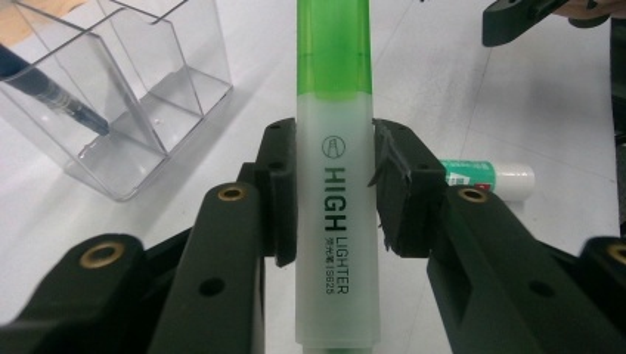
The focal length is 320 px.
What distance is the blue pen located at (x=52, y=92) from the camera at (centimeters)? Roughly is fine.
approx. 14 cm
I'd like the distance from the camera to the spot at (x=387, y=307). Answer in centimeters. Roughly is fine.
approx. 18 cm
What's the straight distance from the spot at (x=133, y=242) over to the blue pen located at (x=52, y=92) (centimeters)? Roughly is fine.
approx. 12 cm
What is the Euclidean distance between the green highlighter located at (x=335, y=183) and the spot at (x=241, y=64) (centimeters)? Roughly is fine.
approx. 23 cm
